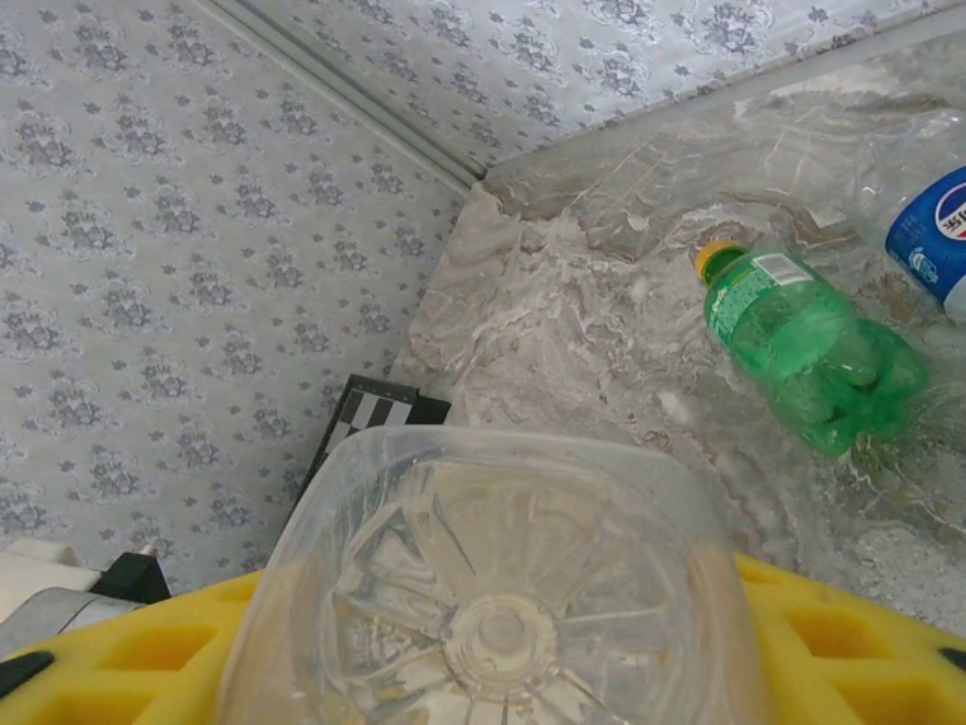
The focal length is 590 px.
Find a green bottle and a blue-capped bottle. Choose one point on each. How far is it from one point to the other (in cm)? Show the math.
Green bottle: at (836, 376), depth ≈ 25.0 cm
Blue-capped bottle: at (907, 204), depth ≈ 25.9 cm
Difference across the image ≈ 8.5 cm
Depth difference = 25.9 - 25.0 = 0.9 cm
Total distance = √(difference across the image² + depth difference²) = √(8.5² + 0.9²) = 8.5 cm
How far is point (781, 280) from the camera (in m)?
0.295
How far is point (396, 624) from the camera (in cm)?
7.2
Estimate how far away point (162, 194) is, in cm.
63.5
